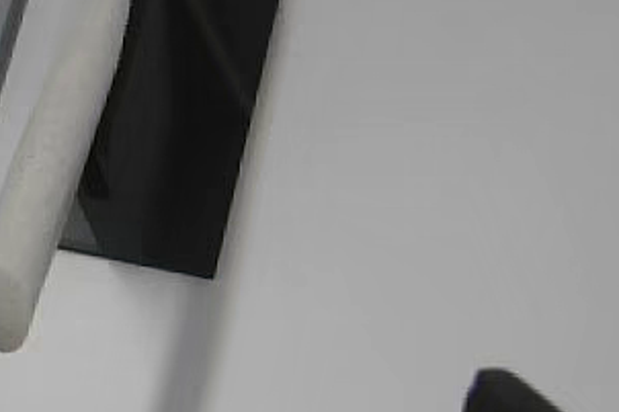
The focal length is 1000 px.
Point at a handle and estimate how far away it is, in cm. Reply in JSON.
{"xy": [23, 236], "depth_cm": 27.6}
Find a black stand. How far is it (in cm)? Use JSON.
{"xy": [173, 132], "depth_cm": 41.3}
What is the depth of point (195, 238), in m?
0.42
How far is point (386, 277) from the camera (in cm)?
41.9
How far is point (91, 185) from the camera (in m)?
0.35
